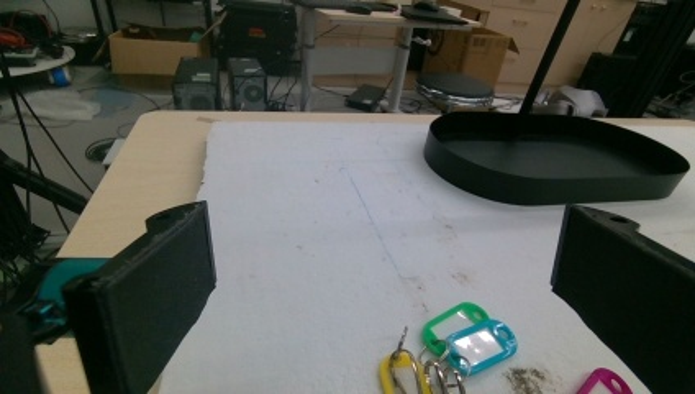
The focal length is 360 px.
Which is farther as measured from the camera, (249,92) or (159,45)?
(159,45)

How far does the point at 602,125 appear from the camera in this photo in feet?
1.52

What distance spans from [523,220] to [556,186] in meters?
0.05

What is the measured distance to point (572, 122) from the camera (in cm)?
46.9

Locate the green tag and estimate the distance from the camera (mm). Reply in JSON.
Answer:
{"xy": [454, 322], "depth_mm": 204}

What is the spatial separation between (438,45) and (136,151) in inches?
97.89

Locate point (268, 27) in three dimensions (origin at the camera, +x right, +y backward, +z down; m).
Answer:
(-0.558, -2.481, -1.189)

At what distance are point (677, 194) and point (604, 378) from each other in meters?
0.32

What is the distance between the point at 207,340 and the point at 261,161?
0.19m

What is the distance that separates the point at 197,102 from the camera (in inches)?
55.60

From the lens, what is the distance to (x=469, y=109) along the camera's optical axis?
1.36 meters

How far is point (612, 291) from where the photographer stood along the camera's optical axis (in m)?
0.08

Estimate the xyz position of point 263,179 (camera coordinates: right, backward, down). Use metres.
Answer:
(-0.074, -0.313, -0.015)

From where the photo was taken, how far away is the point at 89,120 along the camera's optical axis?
1.80 metres

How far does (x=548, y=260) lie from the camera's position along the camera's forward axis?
26.6cm

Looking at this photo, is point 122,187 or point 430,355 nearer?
point 430,355

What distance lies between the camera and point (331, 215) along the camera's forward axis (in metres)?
0.28

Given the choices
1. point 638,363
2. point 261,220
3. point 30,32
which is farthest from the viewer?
point 30,32
